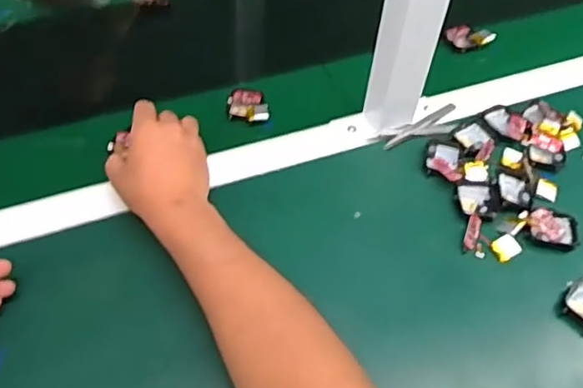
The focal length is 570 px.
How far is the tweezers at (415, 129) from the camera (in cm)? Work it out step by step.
Opposite edges: (383, 147), (454, 109)
Physical size across the view: about 8.6 cm
Apparent size = sqrt((454 - 383)^2 + (147 - 109)^2) = 81 px
Distance from the camera = focal length * physical size / apparent size = 570 * 8.6 / 81 = 60.5 cm
